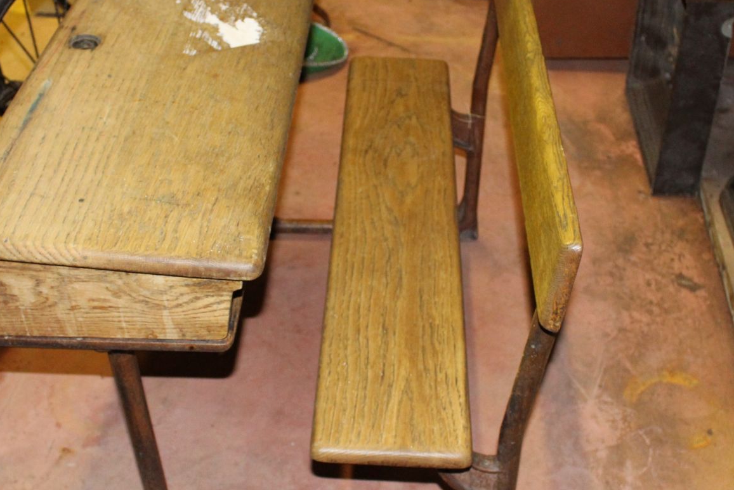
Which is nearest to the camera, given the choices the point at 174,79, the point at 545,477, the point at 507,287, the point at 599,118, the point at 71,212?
the point at 71,212

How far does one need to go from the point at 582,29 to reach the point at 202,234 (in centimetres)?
253

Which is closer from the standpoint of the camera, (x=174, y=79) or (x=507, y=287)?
(x=174, y=79)

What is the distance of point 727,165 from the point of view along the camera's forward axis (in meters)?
2.91

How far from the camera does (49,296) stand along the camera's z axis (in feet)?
4.26

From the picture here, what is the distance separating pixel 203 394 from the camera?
2262 mm

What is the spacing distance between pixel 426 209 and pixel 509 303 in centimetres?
67

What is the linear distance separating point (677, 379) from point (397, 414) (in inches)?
41.8

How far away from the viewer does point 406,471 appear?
82.0 inches

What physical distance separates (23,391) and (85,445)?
258mm

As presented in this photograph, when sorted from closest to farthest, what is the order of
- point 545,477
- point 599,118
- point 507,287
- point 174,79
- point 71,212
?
point 71,212 → point 174,79 → point 545,477 → point 507,287 → point 599,118

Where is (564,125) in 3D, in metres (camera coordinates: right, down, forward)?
(0.68, -0.41, 3.20)

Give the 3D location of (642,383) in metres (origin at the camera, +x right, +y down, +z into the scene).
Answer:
(0.67, 0.34, 2.28)

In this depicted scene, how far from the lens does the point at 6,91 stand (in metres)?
2.66

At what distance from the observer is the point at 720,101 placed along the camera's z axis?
321 centimetres

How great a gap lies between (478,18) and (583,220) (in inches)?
58.3

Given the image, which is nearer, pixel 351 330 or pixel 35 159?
pixel 35 159

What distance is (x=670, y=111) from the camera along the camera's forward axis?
8.76ft

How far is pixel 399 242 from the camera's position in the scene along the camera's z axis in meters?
1.84

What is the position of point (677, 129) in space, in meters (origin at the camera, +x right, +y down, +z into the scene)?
(0.90, -0.33, 2.70)

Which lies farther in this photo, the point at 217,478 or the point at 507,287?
the point at 507,287

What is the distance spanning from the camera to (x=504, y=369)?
2.32 meters

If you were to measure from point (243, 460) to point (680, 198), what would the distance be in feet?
5.20
